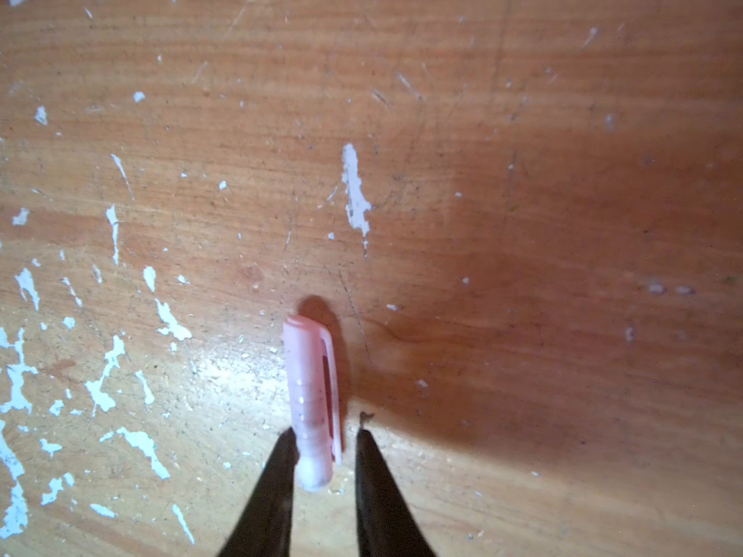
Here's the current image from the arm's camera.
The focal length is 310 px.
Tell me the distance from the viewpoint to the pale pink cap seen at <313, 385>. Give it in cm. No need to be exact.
Approx. 11 centimetres

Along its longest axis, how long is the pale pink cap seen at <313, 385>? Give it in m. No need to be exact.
Approx. 0.06 metres

